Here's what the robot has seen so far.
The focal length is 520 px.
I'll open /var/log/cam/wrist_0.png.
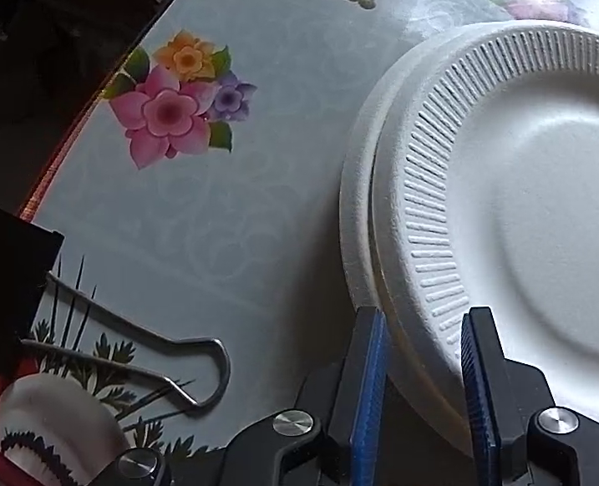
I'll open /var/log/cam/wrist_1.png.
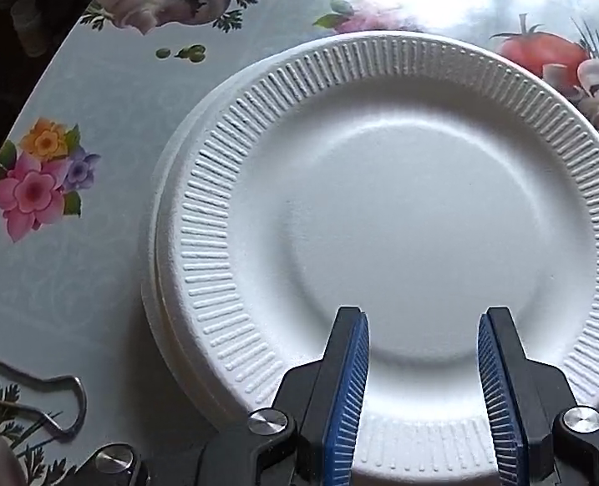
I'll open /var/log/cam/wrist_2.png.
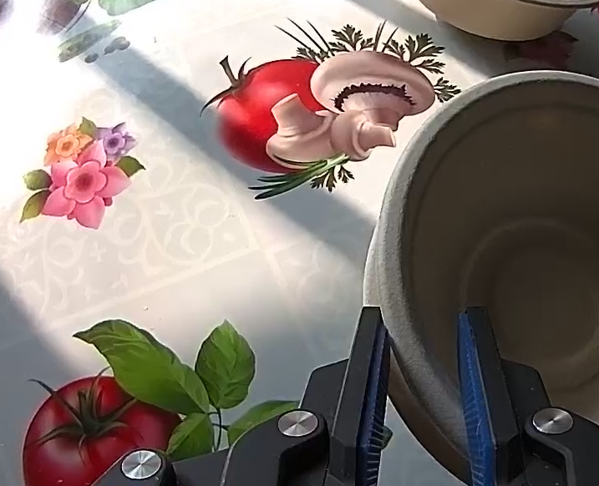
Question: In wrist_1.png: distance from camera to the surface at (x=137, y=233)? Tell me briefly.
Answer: The depth at the surface at (x=137, y=233) is 19.4 centimetres.

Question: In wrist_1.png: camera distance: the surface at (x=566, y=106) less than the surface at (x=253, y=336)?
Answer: No.

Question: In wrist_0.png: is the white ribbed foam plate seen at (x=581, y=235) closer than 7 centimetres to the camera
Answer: No.

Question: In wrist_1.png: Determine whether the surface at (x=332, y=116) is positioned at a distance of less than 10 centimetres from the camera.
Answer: No.

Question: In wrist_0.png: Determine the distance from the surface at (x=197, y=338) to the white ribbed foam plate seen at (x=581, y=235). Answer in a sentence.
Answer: The 3D distance between the surface at (x=197, y=338) and the white ribbed foam plate seen at (x=581, y=235) comes to 12.7 centimetres.

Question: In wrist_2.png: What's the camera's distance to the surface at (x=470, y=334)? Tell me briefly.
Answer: The surface at (x=470, y=334) is at a depth of 10.5 centimetres.

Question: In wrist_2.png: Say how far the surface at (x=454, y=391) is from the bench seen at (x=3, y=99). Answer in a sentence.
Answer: The surface at (x=454, y=391) and the bench seen at (x=3, y=99) are 24.8 centimetres apart.

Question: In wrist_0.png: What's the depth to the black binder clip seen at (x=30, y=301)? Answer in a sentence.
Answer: From the lens, the black binder clip seen at (x=30, y=301) is about 14.9 centimetres away.

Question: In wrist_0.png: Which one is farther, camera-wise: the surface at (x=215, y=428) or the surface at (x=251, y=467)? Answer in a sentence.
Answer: Seen from the camera, of the surface at (x=215, y=428) and the surface at (x=251, y=467) the further one is the surface at (x=215, y=428).

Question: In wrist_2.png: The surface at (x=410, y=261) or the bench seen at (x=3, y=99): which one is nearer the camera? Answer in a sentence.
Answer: The surface at (x=410, y=261) and the bench seen at (x=3, y=99) differ in depth, and the closer of them is the surface at (x=410, y=261).

